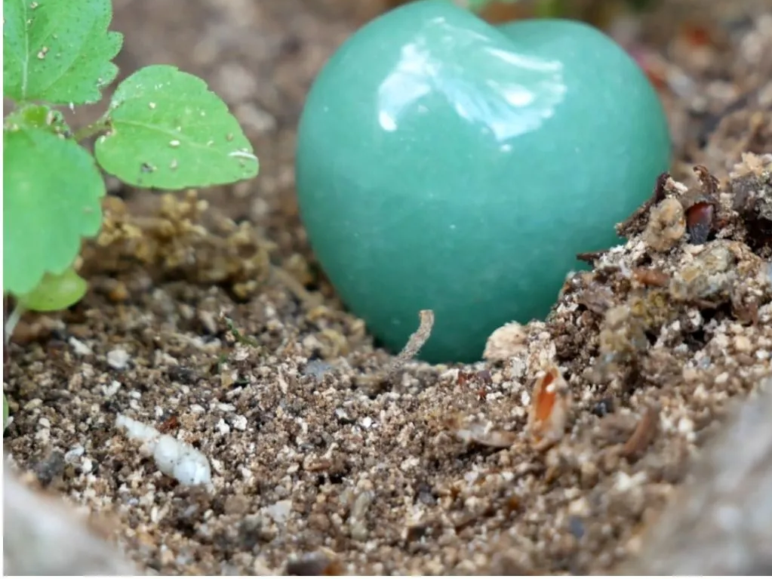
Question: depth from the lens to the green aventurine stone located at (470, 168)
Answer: About 10.3 centimeters.

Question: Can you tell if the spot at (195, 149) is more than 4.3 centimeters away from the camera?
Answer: Yes.

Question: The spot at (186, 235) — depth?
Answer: About 11.2 centimeters.

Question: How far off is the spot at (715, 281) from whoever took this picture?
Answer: About 9.7 centimeters.

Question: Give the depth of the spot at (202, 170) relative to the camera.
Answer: About 9.6 centimeters.

